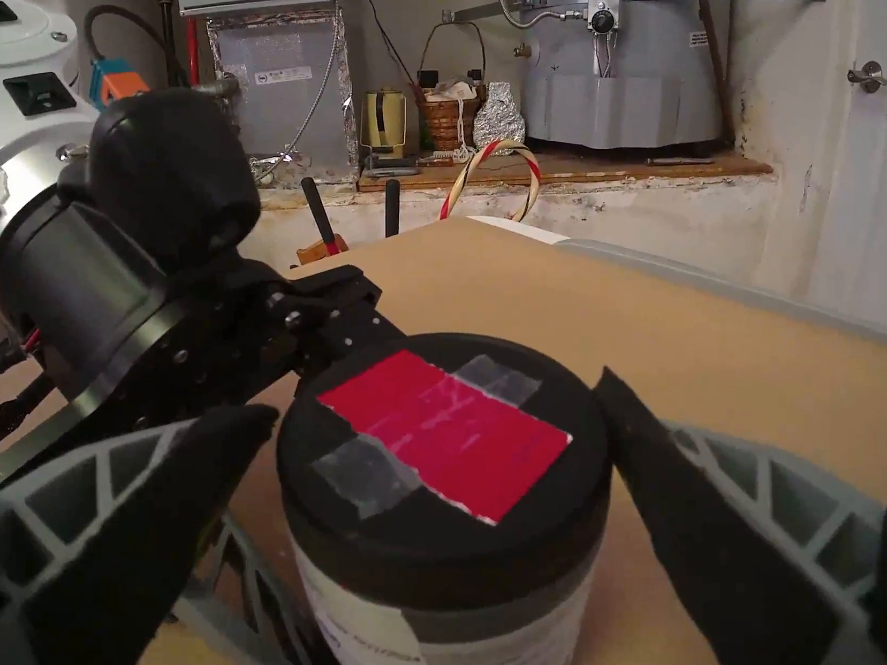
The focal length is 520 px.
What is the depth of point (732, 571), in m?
0.066
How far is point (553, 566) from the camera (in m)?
0.085
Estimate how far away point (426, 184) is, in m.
1.302
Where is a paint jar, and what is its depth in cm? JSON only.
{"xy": [447, 472], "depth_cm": 9.2}
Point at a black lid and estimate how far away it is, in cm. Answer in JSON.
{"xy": [423, 553], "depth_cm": 8.0}
